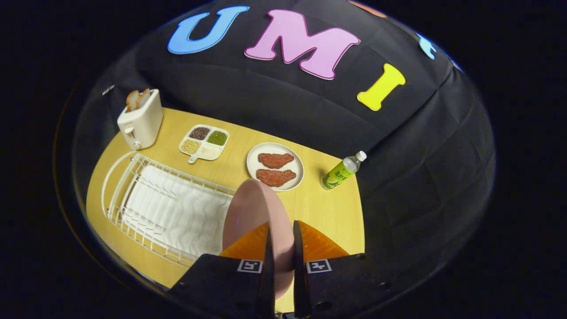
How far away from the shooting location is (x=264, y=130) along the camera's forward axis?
671mm

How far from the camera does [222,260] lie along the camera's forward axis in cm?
6.2

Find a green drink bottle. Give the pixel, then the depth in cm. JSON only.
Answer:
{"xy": [343, 170], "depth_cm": 43.5}

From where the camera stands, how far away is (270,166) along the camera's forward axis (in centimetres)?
47.8

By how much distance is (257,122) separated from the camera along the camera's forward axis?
628mm

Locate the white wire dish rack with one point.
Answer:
(133, 208)

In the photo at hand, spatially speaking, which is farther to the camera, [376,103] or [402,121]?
[402,121]

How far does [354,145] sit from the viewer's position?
2.561 feet

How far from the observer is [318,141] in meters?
0.746

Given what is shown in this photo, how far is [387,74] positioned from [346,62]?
206 mm

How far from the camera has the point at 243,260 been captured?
65 mm

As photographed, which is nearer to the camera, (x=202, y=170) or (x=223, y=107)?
(x=202, y=170)

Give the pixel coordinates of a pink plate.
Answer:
[254,217]

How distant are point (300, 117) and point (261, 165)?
12.18 inches

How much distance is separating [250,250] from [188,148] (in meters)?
0.464

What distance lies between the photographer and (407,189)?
23.79 inches

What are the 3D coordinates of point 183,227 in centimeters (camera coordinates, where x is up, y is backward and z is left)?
(-18.0, -26.5, 26.3)

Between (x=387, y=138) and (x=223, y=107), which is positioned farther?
(x=387, y=138)

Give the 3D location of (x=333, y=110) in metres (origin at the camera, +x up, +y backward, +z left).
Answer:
(0.275, -0.579, -0.206)

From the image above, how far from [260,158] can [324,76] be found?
1.402 feet
